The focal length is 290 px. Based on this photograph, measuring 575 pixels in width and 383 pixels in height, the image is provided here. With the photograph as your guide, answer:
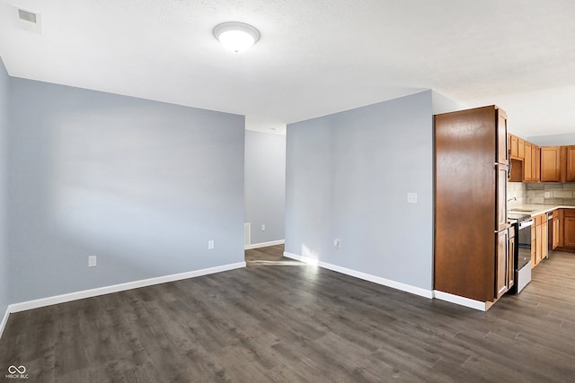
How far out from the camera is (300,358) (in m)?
2.27

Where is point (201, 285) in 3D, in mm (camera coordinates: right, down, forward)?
(-1157, 1272, 3934)

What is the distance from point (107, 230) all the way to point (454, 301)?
4226 millimetres

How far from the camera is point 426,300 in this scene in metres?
3.41

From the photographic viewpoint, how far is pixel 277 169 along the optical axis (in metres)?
6.51

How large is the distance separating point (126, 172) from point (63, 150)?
686 millimetres

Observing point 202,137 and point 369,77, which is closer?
point 369,77

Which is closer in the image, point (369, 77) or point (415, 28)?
point (415, 28)

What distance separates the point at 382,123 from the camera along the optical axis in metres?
3.96

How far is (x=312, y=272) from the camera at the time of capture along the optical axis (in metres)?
4.55

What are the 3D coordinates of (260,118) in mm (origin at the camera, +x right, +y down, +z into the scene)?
(-475, -1262, 5059)

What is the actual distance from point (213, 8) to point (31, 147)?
274cm

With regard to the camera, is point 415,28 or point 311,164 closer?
point 415,28

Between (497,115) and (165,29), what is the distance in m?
3.24

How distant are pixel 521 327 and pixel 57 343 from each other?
4.17 meters

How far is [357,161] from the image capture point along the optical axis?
14.1ft

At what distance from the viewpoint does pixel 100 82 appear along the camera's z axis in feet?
10.9

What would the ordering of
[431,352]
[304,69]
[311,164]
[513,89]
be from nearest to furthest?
[431,352] → [304,69] → [513,89] → [311,164]

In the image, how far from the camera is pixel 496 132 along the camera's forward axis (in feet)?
9.96

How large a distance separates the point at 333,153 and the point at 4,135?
3.96m

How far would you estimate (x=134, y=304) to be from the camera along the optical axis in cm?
329

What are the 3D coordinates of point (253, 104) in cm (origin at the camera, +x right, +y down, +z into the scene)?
(-48, -124, 414)

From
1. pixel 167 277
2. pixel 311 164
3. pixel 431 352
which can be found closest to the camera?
pixel 431 352
